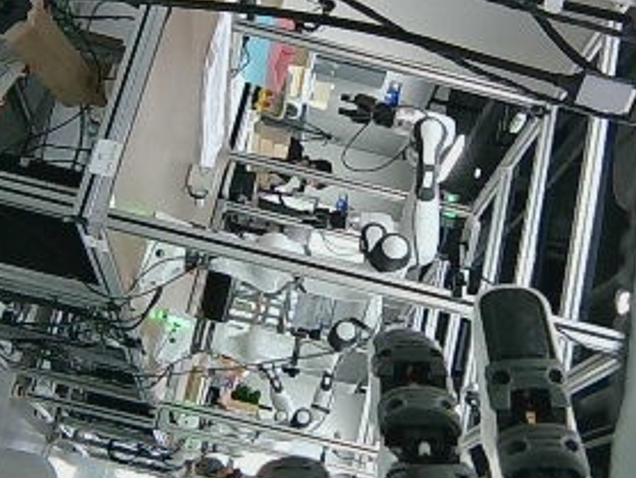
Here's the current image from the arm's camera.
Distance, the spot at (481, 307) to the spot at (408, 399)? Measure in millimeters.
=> ~37 mm
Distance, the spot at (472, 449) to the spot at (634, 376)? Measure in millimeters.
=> ~209 mm
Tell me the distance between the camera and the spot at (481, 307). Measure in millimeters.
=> ~250 mm
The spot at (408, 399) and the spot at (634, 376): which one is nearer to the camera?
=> the spot at (634, 376)
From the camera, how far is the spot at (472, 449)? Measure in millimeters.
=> ~280 mm
